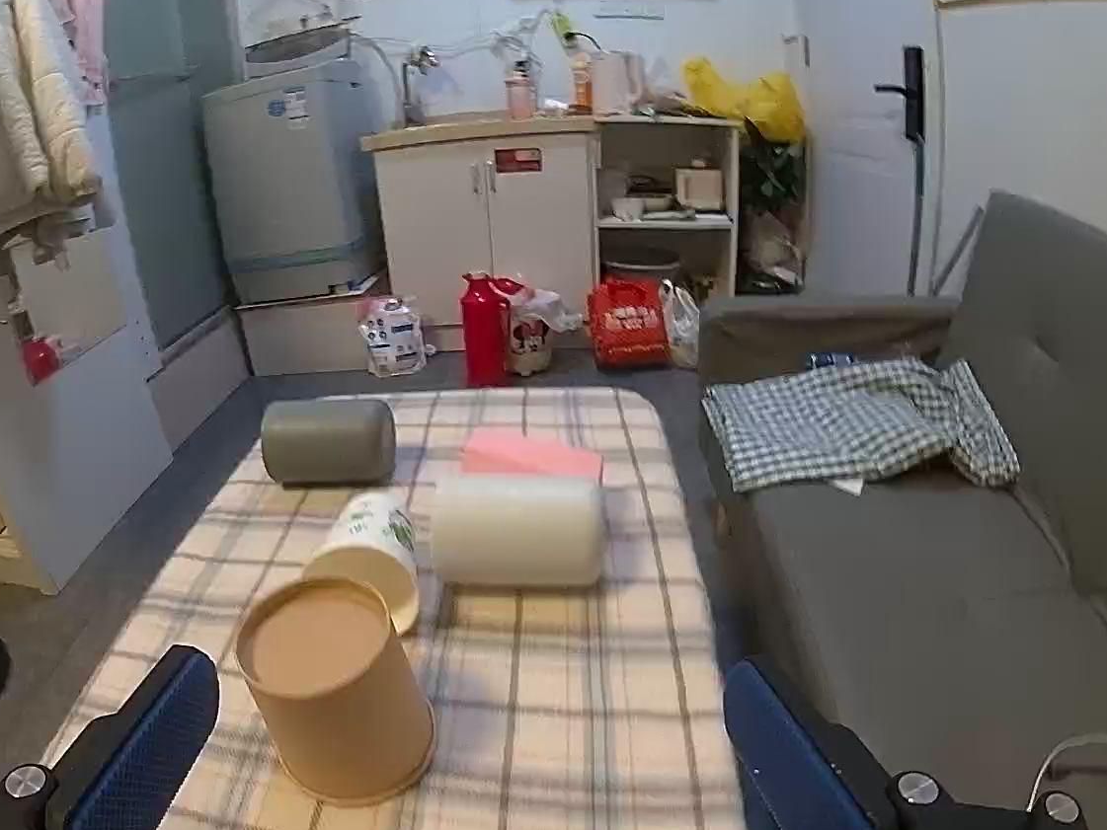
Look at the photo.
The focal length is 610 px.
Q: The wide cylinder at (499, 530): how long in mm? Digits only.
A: 102
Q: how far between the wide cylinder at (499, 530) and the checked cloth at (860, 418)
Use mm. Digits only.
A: 760
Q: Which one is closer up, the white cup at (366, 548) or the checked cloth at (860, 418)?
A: white cup
